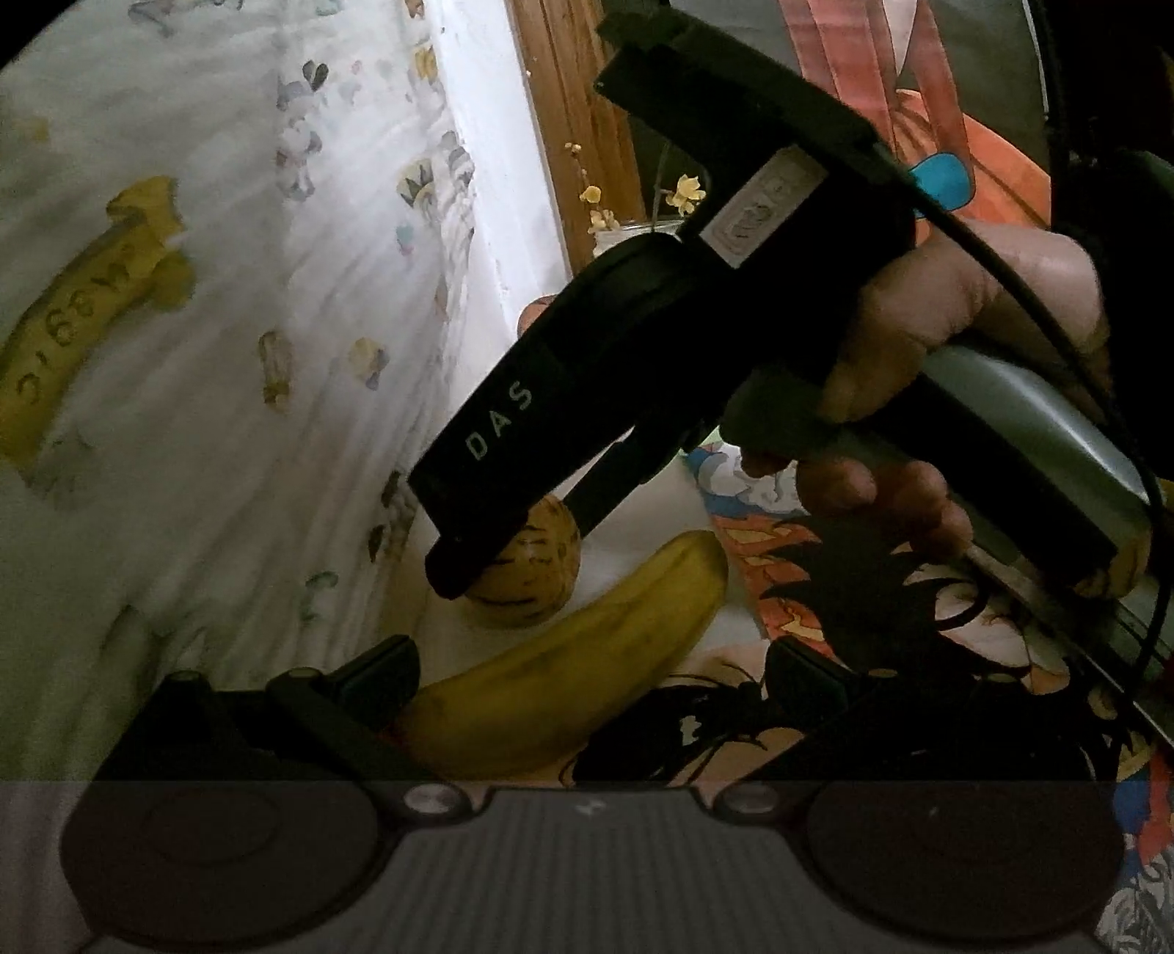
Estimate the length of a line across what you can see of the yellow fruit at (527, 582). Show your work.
True span ~ 4.7 cm
Edge pixels: (494, 625), (575, 522)
Span in the image = sqrt((575 - 494)**2 + (625 - 522)**2) = 131 px
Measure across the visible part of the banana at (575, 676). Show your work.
True span ~ 3.3 cm
Edge pixels: (547, 629), (604, 724)
Span in the image = sqrt((604 - 547)**2 + (724 - 629)**2) = 111 px
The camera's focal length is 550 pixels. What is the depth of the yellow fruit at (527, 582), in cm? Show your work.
Depth = focal length * true span / span in the image = 550 * 4.7 / 131 = 19.7 cm
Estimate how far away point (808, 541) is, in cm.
21.1
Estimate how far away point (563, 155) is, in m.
0.39
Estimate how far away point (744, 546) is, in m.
0.22
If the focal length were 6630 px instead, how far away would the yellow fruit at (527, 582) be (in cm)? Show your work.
Depth = focal length * true span / span in the image = 6630 * 4.7 / 131 = 237.9 cm
